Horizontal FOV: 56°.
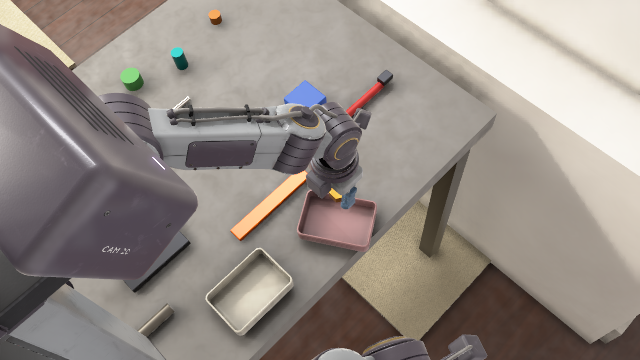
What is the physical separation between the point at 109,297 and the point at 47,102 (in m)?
0.82

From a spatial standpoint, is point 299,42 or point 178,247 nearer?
point 178,247

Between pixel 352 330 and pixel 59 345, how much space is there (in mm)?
1359

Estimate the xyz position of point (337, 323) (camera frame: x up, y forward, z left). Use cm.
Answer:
(-42.4, 177.0, -5.2)

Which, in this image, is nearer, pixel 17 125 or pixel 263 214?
pixel 17 125

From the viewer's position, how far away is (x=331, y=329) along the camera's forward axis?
5.784 feet

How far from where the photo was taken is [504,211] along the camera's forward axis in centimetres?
153.5

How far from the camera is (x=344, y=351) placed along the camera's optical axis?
1.446ft

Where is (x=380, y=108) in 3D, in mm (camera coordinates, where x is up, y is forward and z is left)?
(143, 1197, -121)

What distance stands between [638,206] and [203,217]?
32.26 inches

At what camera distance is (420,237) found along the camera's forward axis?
1.85 m

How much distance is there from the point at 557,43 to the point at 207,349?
2.948 feet

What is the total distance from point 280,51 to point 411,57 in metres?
0.28

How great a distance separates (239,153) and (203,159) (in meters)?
0.04

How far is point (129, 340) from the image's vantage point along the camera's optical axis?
582 millimetres

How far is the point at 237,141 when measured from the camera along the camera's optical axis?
0.68m

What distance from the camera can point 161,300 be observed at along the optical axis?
1049mm

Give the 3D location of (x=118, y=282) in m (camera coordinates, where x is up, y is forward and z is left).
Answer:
(-0.183, 1.070, 0.360)

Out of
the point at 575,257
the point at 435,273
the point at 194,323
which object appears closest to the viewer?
the point at 194,323

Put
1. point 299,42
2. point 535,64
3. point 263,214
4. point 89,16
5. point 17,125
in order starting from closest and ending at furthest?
point 17,125, point 263,214, point 535,64, point 299,42, point 89,16

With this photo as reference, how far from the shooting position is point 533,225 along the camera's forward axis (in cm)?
147.4

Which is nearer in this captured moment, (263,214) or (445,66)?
(263,214)

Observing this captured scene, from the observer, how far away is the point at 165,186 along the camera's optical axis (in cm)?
33.4
